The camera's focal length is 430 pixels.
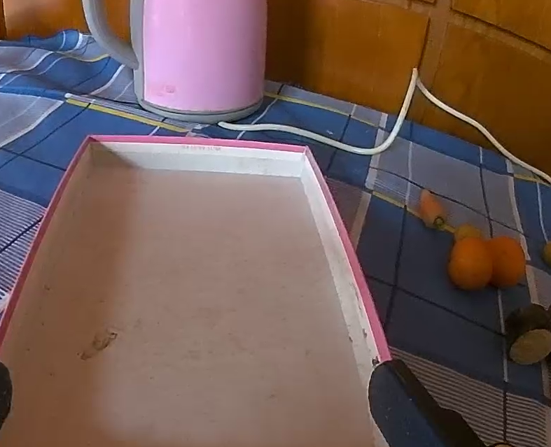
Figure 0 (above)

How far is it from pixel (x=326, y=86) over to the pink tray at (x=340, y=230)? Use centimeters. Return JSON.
{"answer_cm": 35.3}
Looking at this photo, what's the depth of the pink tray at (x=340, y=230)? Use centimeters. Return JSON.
{"answer_cm": 28.0}
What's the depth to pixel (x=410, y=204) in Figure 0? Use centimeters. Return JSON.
{"answer_cm": 38.4}
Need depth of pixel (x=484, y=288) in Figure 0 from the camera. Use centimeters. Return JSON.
{"answer_cm": 31.4}
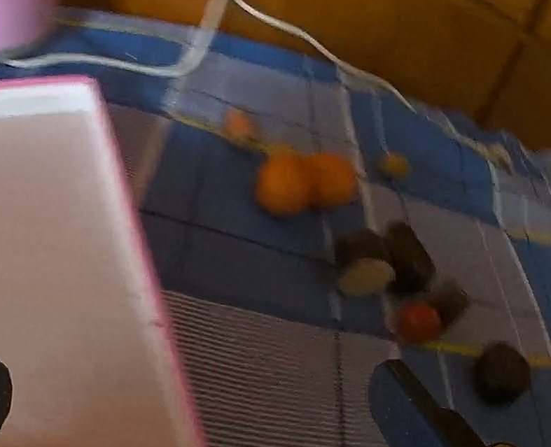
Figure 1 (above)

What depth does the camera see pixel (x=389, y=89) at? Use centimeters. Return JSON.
{"answer_cm": 50.0}
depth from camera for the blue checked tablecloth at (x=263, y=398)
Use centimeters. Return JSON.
{"answer_cm": 19.7}
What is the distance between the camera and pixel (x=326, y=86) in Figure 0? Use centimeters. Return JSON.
{"answer_cm": 57.3}
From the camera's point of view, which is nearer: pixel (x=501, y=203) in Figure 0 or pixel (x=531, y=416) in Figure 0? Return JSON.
{"answer": "pixel (x=531, y=416) in Figure 0"}
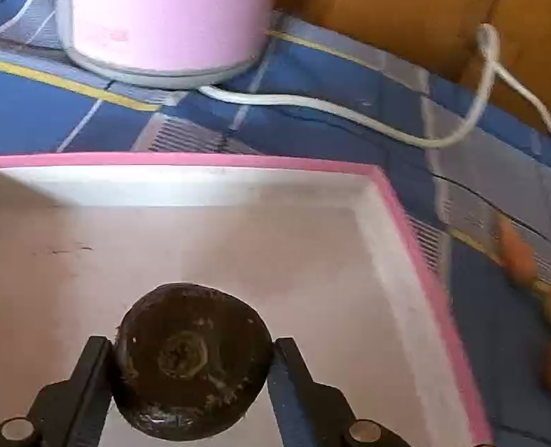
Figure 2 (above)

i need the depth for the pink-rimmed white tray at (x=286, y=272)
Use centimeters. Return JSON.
{"answer_cm": 18.6}
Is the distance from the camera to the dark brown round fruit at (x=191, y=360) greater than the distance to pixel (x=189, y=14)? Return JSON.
{"answer": false}
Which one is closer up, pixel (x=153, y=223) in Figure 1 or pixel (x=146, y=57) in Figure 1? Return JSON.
{"answer": "pixel (x=153, y=223) in Figure 1"}
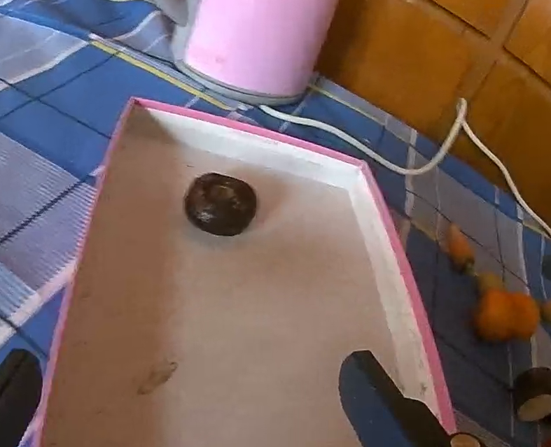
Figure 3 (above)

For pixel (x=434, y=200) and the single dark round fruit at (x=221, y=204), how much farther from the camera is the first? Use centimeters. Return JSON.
{"answer_cm": 17.5}
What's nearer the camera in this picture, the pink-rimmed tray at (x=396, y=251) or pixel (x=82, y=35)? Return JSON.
{"answer": "pink-rimmed tray at (x=396, y=251)"}
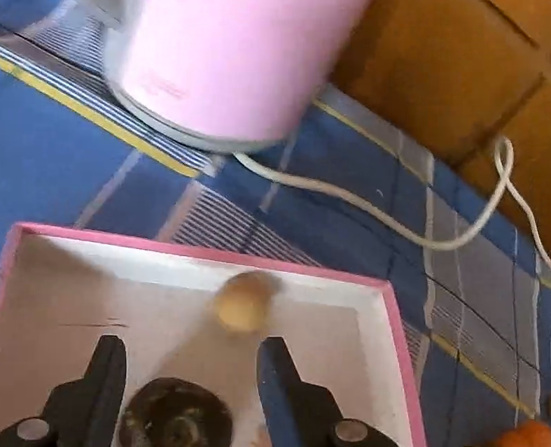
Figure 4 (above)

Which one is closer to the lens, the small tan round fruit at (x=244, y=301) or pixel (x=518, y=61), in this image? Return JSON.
{"answer": "small tan round fruit at (x=244, y=301)"}
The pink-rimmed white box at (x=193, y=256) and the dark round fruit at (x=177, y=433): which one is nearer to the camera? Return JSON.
{"answer": "dark round fruit"}
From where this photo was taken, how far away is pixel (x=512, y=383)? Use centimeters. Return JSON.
{"answer_cm": 30.3}
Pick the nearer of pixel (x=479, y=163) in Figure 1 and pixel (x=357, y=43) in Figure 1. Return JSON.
{"answer": "pixel (x=479, y=163) in Figure 1"}
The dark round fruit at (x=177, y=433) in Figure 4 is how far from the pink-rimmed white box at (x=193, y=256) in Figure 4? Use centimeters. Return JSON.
{"answer_cm": 7.5}
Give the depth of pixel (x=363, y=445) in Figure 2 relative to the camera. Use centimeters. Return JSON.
{"answer_cm": 7.3}
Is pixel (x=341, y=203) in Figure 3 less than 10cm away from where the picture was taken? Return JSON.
{"answer": false}
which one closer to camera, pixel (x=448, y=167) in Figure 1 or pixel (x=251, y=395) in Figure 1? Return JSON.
{"answer": "pixel (x=251, y=395) in Figure 1"}
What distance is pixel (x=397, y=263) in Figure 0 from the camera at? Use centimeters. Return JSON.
{"answer_cm": 31.4}
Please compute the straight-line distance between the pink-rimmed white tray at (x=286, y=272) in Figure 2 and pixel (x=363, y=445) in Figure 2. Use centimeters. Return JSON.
{"answer_cm": 11.5}
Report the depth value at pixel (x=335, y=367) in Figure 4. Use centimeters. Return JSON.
{"answer_cm": 21.3}
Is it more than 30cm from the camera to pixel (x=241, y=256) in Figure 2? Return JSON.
{"answer": false}
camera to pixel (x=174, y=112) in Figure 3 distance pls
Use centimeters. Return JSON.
{"answer_cm": 29.2}
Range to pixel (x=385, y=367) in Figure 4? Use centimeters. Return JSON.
{"answer_cm": 21.2}
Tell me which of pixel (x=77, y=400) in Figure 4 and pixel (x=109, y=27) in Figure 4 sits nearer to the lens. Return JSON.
{"answer": "pixel (x=77, y=400) in Figure 4"}
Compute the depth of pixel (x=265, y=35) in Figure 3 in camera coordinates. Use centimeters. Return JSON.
{"answer_cm": 35.6}
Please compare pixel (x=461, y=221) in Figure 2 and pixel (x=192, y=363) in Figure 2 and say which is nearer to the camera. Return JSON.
{"answer": "pixel (x=192, y=363) in Figure 2"}
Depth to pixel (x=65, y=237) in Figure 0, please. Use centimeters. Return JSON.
{"answer_cm": 26.4}
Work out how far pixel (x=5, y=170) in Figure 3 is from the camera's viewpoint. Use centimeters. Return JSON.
{"answer_cm": 22.9}
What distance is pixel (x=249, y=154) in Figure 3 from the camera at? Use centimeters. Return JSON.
{"answer_cm": 32.0}
